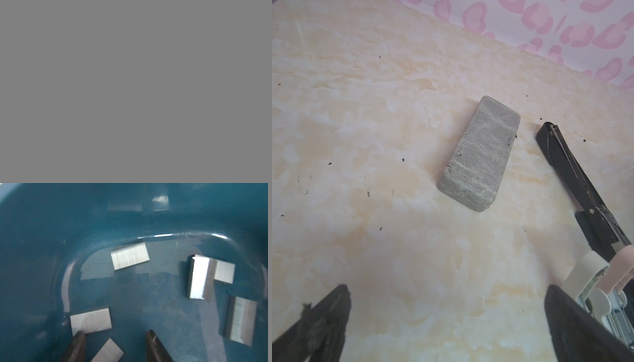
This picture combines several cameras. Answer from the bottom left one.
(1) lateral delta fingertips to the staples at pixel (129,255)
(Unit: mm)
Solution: right by 13 millimetres
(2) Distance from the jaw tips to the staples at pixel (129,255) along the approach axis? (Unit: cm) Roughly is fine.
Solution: approximately 3 centimetres
